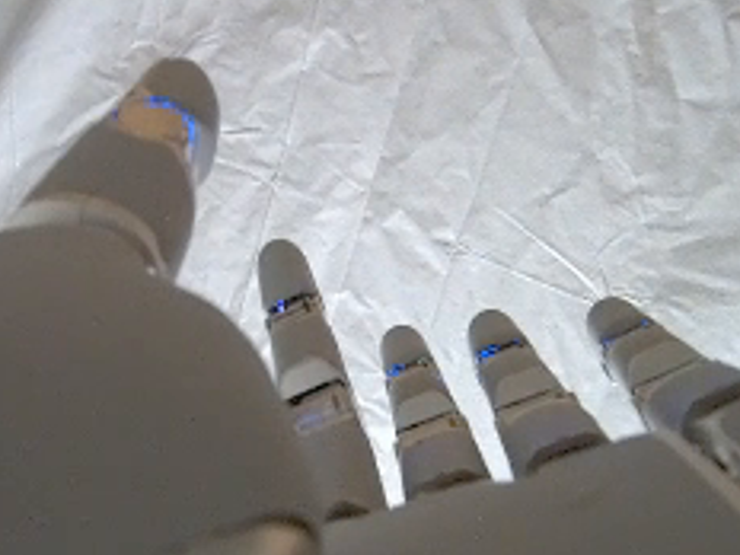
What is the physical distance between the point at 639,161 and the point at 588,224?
7.5 cm

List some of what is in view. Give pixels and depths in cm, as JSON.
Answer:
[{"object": "white cloth", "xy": [531, 81], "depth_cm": 79.1}]

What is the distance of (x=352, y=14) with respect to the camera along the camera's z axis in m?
0.823

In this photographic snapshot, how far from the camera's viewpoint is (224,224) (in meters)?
0.905

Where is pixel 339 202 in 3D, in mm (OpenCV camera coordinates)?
(-43, -82, 862)

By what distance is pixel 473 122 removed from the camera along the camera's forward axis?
81.1cm

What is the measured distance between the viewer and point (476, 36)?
797 mm

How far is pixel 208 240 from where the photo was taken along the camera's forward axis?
0.914 m

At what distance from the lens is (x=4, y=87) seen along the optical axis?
0.953 m

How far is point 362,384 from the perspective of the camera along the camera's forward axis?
0.892 m

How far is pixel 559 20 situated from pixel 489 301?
28.1cm

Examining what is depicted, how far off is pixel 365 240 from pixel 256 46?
0.827 ft

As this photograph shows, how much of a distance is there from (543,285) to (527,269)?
0.077 feet

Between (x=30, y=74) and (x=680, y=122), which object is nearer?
(x=680, y=122)

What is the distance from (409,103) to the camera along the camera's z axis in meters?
0.824

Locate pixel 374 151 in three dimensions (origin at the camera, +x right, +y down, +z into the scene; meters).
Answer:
(-0.001, -0.134, 0.842)
